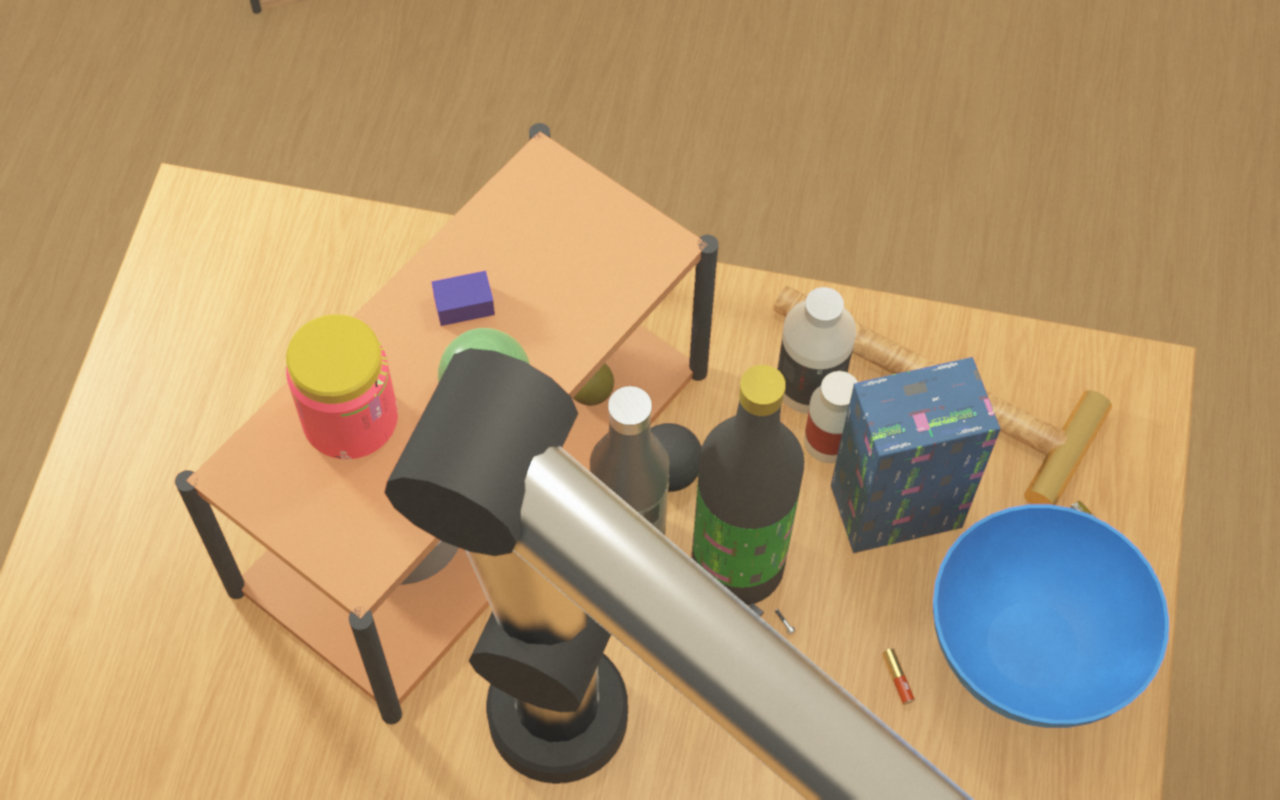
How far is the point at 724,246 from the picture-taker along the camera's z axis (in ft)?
8.69

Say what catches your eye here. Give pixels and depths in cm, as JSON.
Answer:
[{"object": "box", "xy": [913, 453], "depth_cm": 139.4}, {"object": "bottle", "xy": [828, 416], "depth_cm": 151.8}]

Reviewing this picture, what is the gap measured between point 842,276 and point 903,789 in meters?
1.61

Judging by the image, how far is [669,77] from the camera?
9.138ft

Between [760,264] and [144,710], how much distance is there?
4.447 feet

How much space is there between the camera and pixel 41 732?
1463 millimetres

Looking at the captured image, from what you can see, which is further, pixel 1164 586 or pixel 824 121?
pixel 824 121

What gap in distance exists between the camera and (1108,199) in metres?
2.69

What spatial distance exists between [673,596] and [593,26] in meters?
1.89

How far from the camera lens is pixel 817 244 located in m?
2.65

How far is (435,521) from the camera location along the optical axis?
1.09m

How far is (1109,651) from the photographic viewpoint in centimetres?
148.6

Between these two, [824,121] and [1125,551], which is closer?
[1125,551]

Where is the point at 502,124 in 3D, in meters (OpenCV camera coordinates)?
(-0.198, -0.397, 2.743)

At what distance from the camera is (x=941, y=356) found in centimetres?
162.8

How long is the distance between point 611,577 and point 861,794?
0.608 ft

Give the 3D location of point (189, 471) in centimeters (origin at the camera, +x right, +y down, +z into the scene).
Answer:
(-31.9, 5.1, 134.6)
